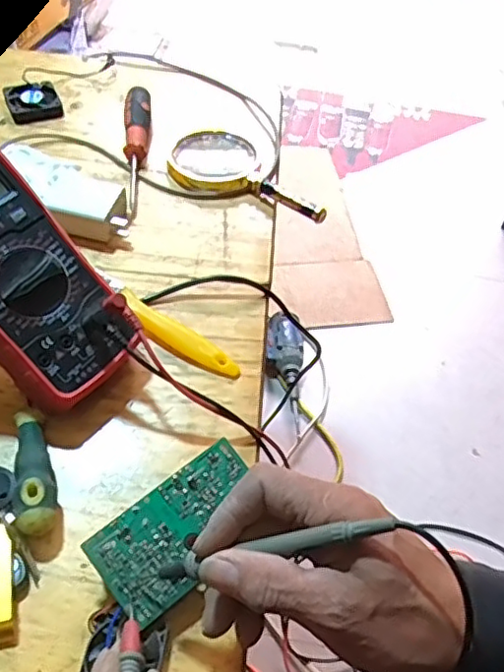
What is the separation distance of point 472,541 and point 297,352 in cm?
41.8

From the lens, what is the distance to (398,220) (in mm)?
1457

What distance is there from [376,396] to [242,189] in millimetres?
622

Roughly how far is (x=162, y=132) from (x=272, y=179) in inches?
5.50

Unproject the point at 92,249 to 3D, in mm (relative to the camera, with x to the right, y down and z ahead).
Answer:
(-132, -72, 516)

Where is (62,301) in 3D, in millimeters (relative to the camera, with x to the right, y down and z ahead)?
(-123, -22, 406)

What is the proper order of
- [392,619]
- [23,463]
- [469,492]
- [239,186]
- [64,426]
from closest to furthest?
[392,619]
[23,463]
[64,426]
[239,186]
[469,492]

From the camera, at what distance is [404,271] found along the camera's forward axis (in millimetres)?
1331

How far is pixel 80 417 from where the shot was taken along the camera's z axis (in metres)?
0.42

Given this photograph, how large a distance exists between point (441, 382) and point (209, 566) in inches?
36.72

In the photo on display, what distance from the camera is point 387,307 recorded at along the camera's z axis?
1253mm

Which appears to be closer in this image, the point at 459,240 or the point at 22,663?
the point at 22,663

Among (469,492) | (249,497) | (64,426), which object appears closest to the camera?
(249,497)

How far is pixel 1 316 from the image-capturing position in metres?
0.38

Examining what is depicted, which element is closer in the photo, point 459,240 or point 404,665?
point 404,665

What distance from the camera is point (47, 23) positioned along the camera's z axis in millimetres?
1395

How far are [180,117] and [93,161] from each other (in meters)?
0.12

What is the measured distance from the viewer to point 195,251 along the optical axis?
0.53 m

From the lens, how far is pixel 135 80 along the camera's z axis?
678 millimetres

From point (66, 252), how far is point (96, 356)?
0.07 meters

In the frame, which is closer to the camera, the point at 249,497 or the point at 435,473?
the point at 249,497

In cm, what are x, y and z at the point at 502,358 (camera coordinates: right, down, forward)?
(49.1, 4.4, 120.2)

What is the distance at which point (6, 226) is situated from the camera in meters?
0.39
